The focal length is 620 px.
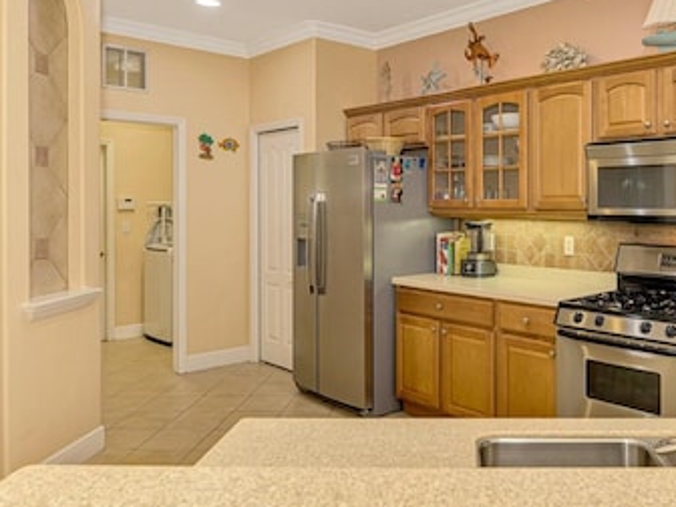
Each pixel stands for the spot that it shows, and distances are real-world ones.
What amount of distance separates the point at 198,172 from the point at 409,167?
1.95 m

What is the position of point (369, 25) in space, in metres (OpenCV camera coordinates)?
(0.24, -1.76, 4.67)

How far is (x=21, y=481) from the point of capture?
36.8 inches

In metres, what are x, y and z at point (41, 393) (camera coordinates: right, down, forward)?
(-1.36, 0.64, 3.31)

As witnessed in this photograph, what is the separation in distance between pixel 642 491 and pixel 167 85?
4934mm

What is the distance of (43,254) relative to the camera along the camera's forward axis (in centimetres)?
337

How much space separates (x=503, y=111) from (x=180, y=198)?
2734mm

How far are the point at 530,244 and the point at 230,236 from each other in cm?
262

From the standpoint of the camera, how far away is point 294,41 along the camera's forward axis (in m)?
4.87

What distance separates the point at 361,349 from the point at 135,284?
3572mm

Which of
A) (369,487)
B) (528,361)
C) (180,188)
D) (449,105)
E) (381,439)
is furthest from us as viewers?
(180,188)

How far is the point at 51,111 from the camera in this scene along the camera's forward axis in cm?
336

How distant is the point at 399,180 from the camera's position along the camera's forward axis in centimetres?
408

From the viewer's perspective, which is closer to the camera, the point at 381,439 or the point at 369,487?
the point at 369,487

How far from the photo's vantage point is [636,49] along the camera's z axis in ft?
10.4

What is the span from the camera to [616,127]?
9.87ft

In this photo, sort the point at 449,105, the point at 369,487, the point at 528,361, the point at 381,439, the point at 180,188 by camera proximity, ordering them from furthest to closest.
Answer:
the point at 180,188 > the point at 449,105 > the point at 528,361 > the point at 381,439 > the point at 369,487

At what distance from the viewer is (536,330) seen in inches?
124

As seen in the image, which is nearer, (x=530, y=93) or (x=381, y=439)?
(x=381, y=439)

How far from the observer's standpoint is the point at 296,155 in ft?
14.9

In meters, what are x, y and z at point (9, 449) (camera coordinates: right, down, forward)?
(-1.43, 0.85, 3.17)

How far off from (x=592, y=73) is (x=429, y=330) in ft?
5.90

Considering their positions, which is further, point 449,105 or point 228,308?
point 228,308
